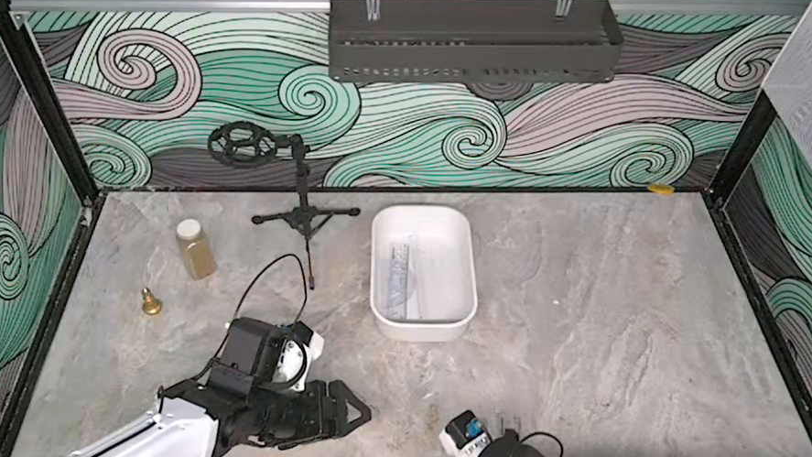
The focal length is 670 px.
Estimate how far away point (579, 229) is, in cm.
118.2
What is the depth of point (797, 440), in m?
0.93
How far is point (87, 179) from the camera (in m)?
1.23
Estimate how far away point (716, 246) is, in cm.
115.6
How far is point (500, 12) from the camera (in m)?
0.96
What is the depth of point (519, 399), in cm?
97.4
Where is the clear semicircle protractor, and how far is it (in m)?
(400, 277), 1.107 m
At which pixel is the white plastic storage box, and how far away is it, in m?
(425, 257), 1.136 m
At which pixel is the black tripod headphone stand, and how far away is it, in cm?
(243, 144), 95.5 cm
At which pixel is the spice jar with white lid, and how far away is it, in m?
(200, 263), 1.087 m
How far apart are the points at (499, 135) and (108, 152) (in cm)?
70.9
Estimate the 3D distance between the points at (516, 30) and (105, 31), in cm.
62.7
